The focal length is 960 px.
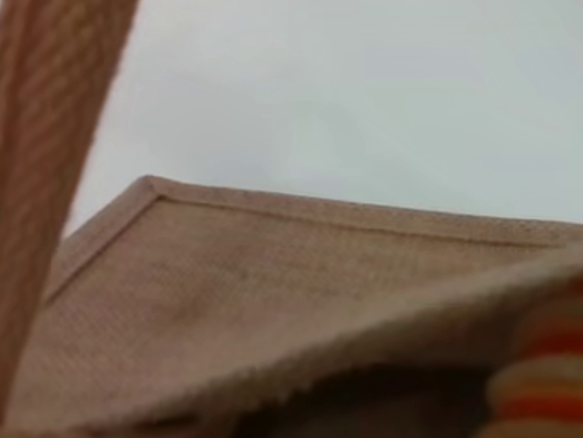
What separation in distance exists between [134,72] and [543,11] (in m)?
0.196

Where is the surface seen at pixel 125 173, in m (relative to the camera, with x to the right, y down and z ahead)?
(-0.070, -0.019, 0.418)

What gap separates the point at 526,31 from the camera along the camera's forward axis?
44.9 centimetres

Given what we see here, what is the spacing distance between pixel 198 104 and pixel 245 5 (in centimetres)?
8.2

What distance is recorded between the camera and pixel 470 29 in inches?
18.00

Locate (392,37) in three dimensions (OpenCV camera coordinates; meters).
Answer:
(0.048, -0.086, 0.463)

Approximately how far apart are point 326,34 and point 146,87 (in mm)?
89

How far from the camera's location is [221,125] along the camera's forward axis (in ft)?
1.421

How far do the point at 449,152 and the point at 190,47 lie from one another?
0.155 meters

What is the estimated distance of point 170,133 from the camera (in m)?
0.435

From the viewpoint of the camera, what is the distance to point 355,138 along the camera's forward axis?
16.23 inches

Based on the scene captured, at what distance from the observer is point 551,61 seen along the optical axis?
1.409 ft

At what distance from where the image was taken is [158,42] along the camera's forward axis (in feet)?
1.615

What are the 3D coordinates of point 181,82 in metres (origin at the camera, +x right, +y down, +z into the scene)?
(-0.051, -0.063, 0.464)

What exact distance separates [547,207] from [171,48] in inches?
8.39

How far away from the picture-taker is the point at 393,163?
0.396m

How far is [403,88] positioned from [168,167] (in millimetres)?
109

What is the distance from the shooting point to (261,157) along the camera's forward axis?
16.23 inches
